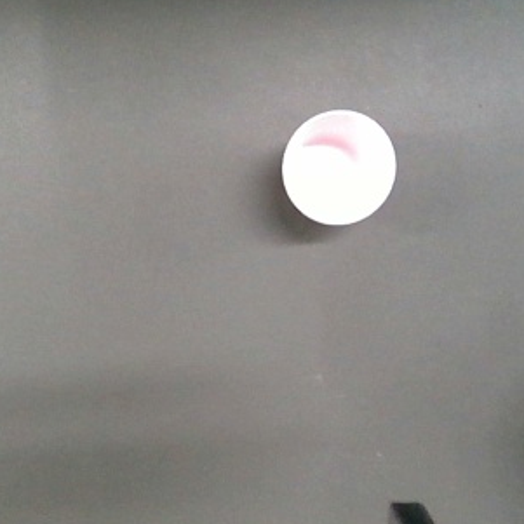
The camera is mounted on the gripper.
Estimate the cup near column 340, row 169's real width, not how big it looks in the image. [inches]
3.2 in
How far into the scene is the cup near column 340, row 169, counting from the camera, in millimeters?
520 mm
